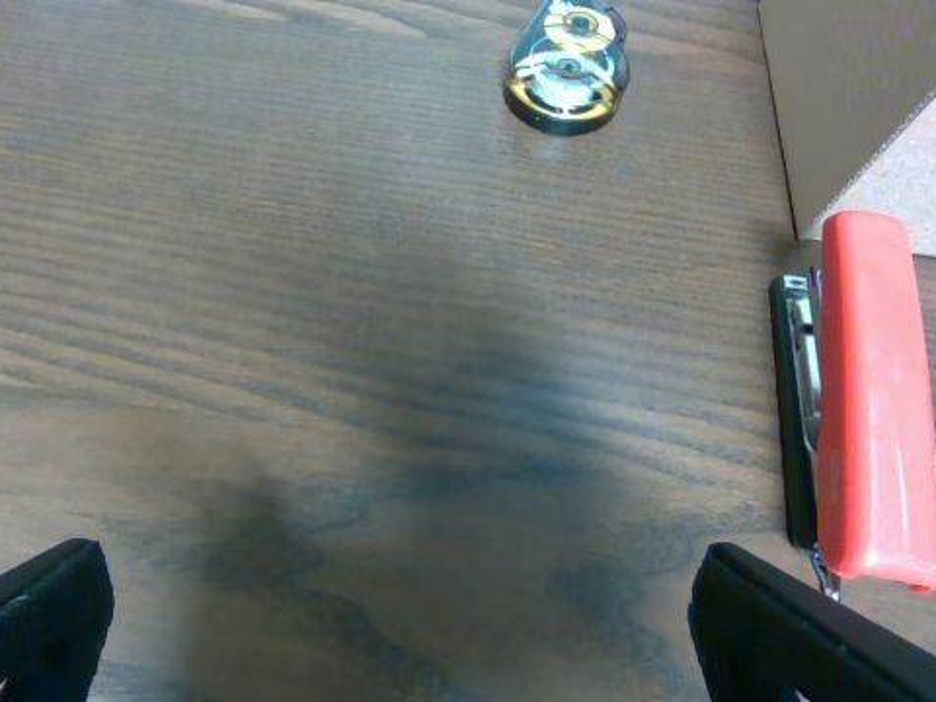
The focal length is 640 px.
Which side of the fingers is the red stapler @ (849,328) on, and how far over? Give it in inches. right: 5 in
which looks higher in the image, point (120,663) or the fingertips the fingertips
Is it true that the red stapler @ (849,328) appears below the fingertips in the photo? no
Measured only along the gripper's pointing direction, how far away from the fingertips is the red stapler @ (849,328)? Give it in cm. 8 cm
